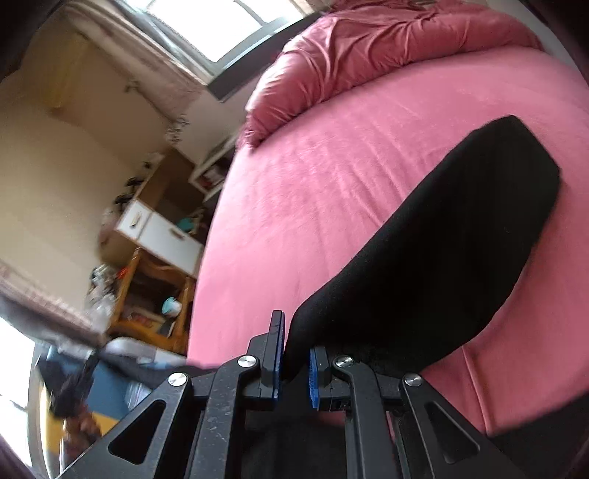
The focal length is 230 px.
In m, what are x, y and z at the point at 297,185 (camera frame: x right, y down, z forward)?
(0.015, -0.165, 0.509)

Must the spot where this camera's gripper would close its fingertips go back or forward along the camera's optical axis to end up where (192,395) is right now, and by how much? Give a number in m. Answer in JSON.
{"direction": "back", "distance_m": 0.068}

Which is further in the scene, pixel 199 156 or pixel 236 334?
pixel 199 156

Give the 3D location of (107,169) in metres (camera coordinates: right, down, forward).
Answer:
(-1.728, -0.823, 1.488)

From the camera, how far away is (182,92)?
1.195 metres

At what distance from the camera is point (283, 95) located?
699 mm

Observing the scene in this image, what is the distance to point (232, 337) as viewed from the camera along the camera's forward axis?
0.399m

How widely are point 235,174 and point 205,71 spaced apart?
4.098 ft

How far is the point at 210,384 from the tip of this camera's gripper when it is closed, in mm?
69

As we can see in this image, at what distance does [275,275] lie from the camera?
1.332 feet

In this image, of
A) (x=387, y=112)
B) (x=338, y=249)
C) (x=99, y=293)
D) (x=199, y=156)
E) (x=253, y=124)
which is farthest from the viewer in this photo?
(x=199, y=156)

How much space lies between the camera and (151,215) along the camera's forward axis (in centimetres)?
136.3

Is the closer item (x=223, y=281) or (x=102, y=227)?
(x=223, y=281)

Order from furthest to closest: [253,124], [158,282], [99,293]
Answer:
[158,282]
[99,293]
[253,124]

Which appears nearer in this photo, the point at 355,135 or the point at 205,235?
the point at 355,135

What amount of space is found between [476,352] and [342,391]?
20.6 centimetres

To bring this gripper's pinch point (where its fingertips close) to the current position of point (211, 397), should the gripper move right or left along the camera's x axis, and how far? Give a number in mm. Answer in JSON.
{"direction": "left", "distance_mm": 26}

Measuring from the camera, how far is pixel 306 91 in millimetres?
677

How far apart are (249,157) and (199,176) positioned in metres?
0.950

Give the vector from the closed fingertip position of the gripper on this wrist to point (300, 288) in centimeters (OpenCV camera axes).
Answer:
(1.3, 1.3, 22.7)

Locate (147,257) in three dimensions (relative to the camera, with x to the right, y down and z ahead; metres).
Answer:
(-0.947, 0.000, 1.286)

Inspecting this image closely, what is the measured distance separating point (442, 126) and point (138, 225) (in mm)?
1608

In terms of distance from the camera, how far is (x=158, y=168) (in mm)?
1648

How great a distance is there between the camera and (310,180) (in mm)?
489

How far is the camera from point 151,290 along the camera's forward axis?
4.854ft

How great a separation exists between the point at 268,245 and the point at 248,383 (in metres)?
0.402

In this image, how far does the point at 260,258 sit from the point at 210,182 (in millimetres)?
1446
